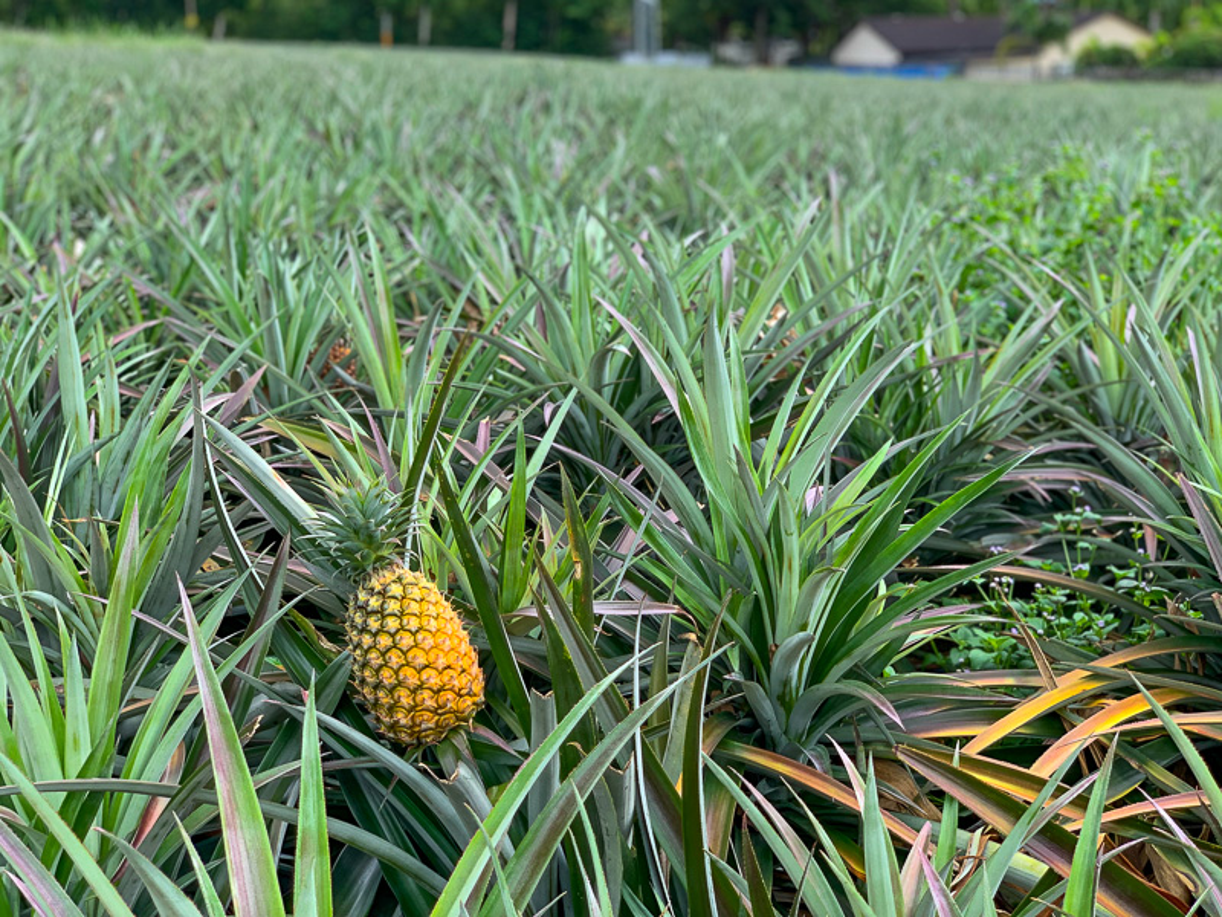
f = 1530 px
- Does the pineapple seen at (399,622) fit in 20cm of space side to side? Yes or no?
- Yes.
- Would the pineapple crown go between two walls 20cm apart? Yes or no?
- Yes.
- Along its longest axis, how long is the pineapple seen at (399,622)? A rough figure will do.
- Around 25cm long.
